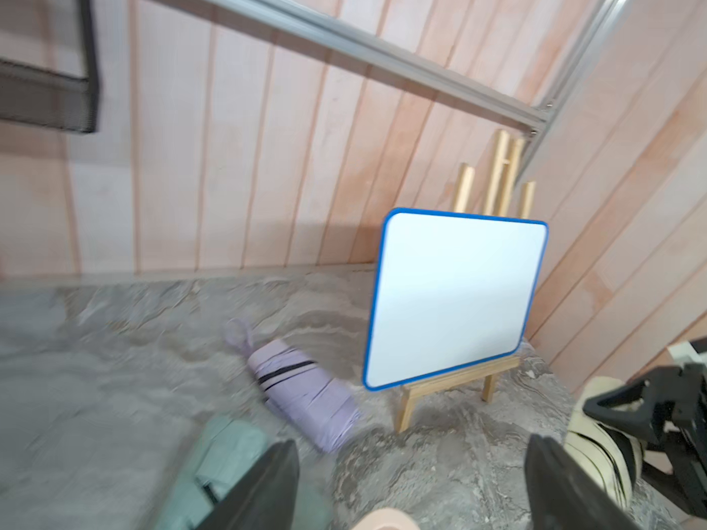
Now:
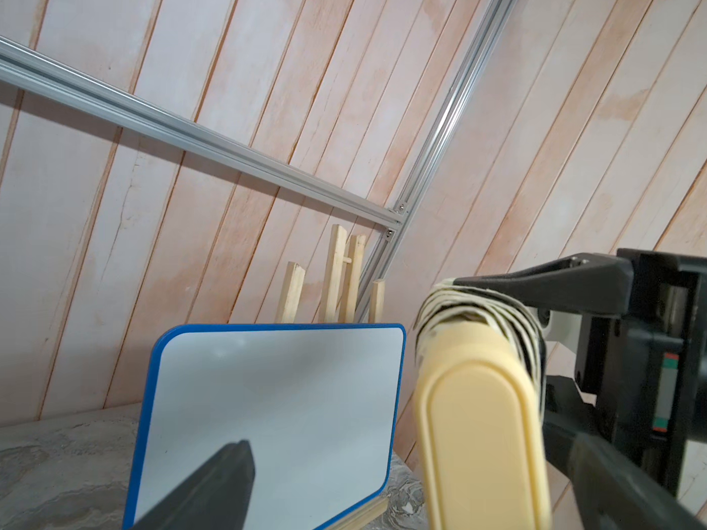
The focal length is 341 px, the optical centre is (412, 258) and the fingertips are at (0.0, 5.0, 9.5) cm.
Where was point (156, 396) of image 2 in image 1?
[385, 255]
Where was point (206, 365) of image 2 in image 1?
[414, 238]
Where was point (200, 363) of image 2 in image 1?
[411, 236]
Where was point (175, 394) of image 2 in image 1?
[395, 256]
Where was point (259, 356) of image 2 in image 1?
[447, 236]
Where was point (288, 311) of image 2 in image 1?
[459, 204]
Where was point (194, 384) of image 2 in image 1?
[407, 251]
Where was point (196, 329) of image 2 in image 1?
[408, 211]
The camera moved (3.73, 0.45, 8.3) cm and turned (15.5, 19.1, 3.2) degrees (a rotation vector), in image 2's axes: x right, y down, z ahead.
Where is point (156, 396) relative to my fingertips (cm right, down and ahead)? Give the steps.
In image 1: (385, 255)
Lens distortion: small
Corrected for the turn = (385, 255) rotated by (-15.5, -19.1, -3.2) degrees = (261, 360)
Shift in x = 261 - 156 = 105 px
Pixels from centre = 261 - 412 = -151 px
Depth = (focal length * move right - pixels from centre * move ahead) / shift = (341 * 3.73 - (-151) * 8.3) / 105 = (1271.93 - (-1253.3)) / 105 = 2525.23 / 105 = 24.0 cm
Right of the camera ≈ -18.0 cm
Down from the camera ≈ 9.1 cm
Offset = (right, down, depth) - fingertips = (-18.0, 9.1, 24.0) - (0.0, 5.0, 9.5) = (-18.0, 4.1, 14.5) cm
Between the fingers? no
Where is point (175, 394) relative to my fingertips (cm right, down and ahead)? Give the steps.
In image 1: (395, 256)
Lens distortion: small
Corrected for the turn = (395, 256) rotated by (-15.5, -19.1, -3.2) degrees = (273, 359)
Shift in x = 273 - 175 = 98 px
Pixels from centre = 273 - 412 = -139 px
Depth = (focal length * move right - pixels from centre * move ahead) / shift = (341 * 3.73 - (-139) * 8.3) / 98 = (1271.93 - (-1153.7)) / 98 = 2425.63 / 98 = 24.8 cm
Right of the camera ≈ -17.3 cm
Down from the camera ≈ 9.2 cm
Offset = (right, down, depth) - fingertips = (-17.3, 9.2, 24.8) - (0.0, 5.0, 9.5) = (-17.3, 4.2, 15.3) cm
Between the fingers? no
